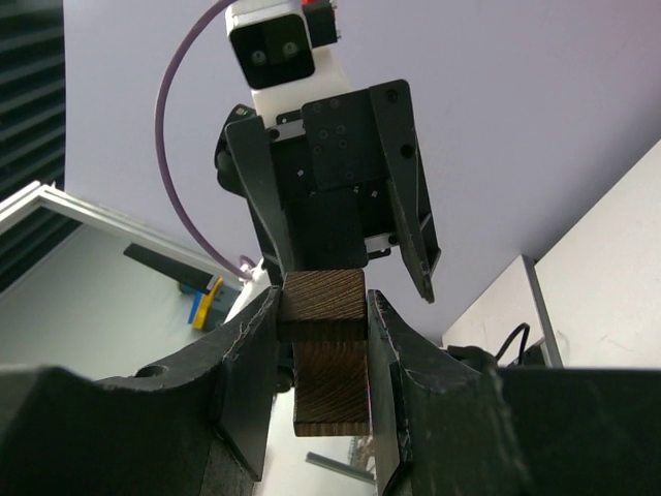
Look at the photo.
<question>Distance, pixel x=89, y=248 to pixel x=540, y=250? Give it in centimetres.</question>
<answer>364.3 cm</answer>
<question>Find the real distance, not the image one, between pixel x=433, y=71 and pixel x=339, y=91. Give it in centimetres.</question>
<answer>40.3 cm</answer>
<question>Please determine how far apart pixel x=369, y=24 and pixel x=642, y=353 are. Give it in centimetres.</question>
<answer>53.2 cm</answer>
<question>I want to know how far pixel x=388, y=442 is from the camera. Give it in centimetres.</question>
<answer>7.3 cm</answer>
